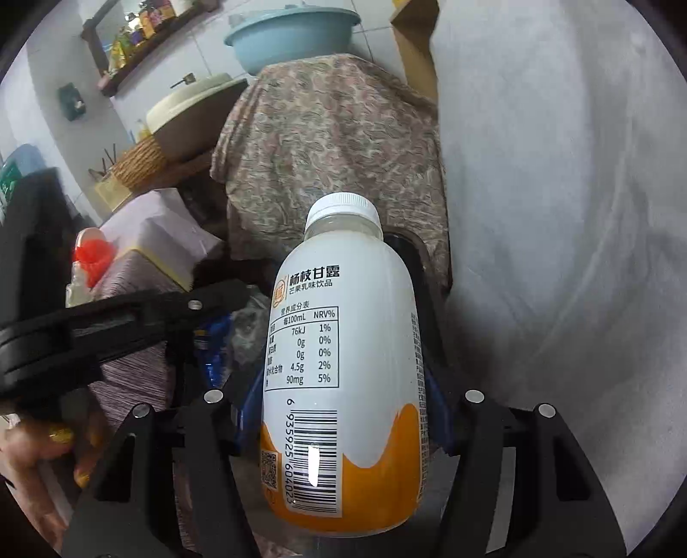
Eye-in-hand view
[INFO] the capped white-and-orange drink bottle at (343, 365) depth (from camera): 7.1 centimetres.
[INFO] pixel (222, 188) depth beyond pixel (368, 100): 20.1 centimetres.
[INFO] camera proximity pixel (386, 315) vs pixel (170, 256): Pixel (386, 315).
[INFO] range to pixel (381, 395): 6.8 centimetres.
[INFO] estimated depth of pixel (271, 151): 50.7 centimetres.
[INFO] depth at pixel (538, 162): 11.7 centimetres.
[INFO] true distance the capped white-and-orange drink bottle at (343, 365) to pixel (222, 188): 70.7 centimetres.
